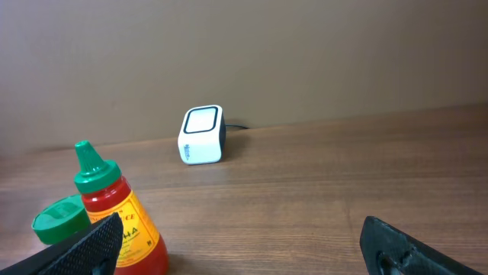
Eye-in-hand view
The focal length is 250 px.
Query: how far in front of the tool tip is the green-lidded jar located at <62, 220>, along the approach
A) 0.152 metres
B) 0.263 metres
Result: A) 0.152 metres
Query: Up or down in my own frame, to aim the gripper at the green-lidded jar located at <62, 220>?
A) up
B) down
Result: B) down
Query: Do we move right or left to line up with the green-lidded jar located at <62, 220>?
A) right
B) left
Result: B) left
